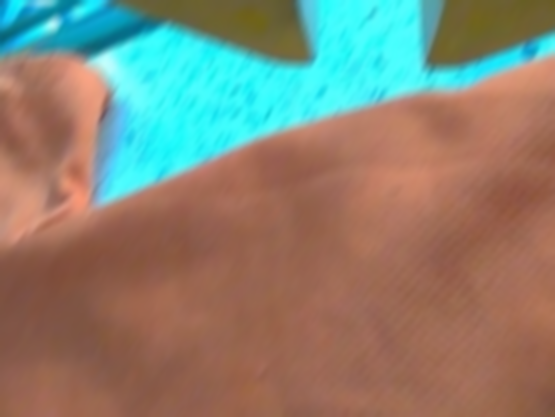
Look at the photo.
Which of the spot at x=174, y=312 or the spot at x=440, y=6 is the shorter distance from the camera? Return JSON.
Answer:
{"value": "spot at x=440, y=6"}
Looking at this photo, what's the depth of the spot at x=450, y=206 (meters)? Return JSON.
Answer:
{"value_m": 0.147}
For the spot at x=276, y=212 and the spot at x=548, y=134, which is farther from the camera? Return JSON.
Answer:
{"value": "spot at x=276, y=212"}
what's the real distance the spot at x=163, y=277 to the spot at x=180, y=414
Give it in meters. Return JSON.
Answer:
{"value_m": 0.035}
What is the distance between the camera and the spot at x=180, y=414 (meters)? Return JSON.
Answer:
{"value_m": 0.168}
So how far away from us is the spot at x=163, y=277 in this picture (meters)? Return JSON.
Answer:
{"value_m": 0.187}
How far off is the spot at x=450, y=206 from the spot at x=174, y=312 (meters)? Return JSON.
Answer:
{"value_m": 0.072}
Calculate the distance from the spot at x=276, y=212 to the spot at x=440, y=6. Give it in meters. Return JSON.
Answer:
{"value_m": 0.097}
